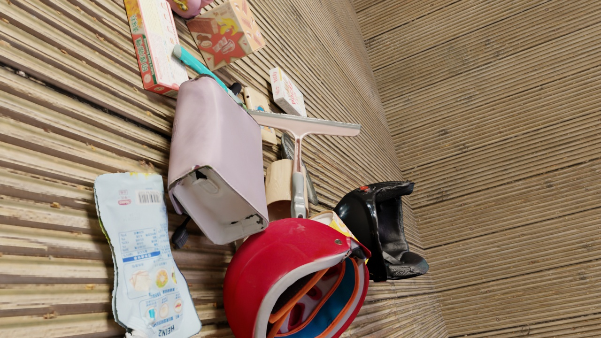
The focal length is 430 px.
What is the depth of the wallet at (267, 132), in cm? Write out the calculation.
Edges: (250, 87), (271, 145)
Physical size ≈ 13.0 cm
Size in the image = √((271 − 250)² + (145 − 87)²) = 62 px
Distance from the camera = focal length × physical size / size in the image = 430 × 13.0 / 62 = 90.2 cm
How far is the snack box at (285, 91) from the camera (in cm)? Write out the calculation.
Edges: (269, 72), (306, 116)
Physical size ≈ 14.3 cm
Size in the image = √((306 − 269)² + (116 − 72)²) = 57 px
Distance from the camera = focal length × physical size / size in the image = 430 × 14.3 / 57 = 107.9 cm
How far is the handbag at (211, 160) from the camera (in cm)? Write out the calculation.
Edges: (204, 75), (219, 245)
Physical size ≈ 23.1 cm
Size in the image = √((219 − 204)² + (245 − 75)²) = 171 px
Distance from the camera = focal length × physical size / size in the image = 430 × 23.1 / 171 = 58.1 cm
